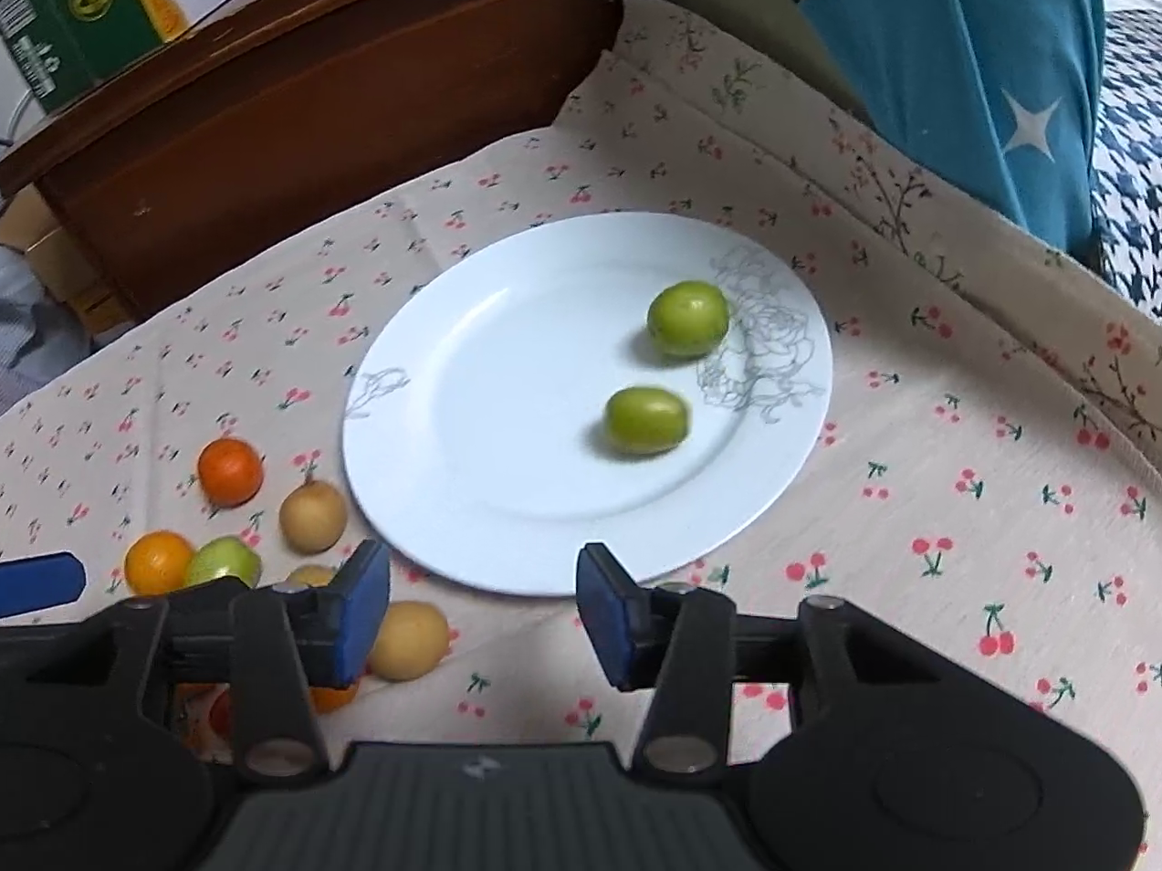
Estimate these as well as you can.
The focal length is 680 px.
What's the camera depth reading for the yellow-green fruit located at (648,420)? Close to 0.239 metres.
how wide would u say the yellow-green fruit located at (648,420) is It's about 0.032 metres across.
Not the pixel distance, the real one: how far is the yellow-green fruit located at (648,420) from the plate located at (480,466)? My estimate is 0.071 metres.
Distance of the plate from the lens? 0.271 metres.
